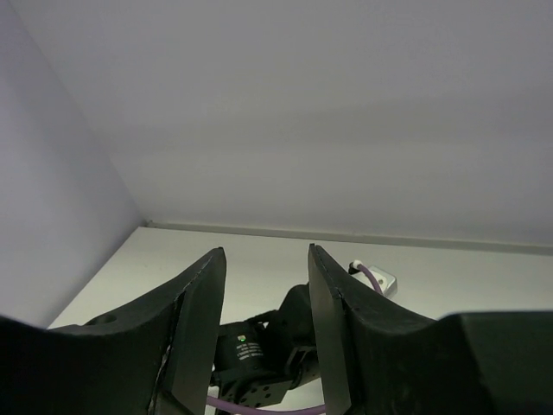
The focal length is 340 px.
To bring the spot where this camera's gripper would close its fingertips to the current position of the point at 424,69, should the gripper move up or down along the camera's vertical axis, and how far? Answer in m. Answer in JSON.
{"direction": "up", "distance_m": 0.237}

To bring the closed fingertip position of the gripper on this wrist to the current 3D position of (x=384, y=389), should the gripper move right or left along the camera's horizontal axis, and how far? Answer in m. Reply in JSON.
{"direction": "right", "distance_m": 0.021}

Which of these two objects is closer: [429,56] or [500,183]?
[429,56]

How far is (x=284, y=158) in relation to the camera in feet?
2.368

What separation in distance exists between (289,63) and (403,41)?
18.6cm

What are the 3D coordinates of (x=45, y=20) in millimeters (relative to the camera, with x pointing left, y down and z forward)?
(471, -384, 684)

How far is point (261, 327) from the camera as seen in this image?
0.373 meters

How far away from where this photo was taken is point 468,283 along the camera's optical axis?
0.607m

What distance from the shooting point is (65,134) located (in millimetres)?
787

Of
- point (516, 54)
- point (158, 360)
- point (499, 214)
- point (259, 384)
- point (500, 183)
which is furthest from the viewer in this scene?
point (499, 214)

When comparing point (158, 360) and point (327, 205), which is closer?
point (158, 360)

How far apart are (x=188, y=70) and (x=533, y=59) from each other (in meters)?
0.564

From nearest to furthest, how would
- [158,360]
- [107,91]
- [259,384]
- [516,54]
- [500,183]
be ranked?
[158,360] → [259,384] → [516,54] → [500,183] → [107,91]

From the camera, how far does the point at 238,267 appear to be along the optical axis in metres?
0.768

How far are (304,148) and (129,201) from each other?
0.565 metres

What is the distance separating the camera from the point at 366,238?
0.764m

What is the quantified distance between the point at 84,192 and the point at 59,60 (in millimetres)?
302

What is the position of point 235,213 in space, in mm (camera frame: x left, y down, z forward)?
(110, 10, 887)

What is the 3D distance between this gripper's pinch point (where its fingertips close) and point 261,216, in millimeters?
714

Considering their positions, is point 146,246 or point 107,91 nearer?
point 107,91

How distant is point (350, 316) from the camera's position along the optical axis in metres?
0.076

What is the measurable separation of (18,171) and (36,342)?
0.844 meters

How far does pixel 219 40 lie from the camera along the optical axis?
23.58 inches

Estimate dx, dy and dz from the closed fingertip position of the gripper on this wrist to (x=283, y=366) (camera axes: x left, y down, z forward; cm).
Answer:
(-1.1, 13.0, 17.6)

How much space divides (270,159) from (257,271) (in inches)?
9.58

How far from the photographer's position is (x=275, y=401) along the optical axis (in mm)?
341

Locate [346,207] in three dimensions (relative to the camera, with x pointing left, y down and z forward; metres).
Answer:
(-0.150, -0.005, 0.755)
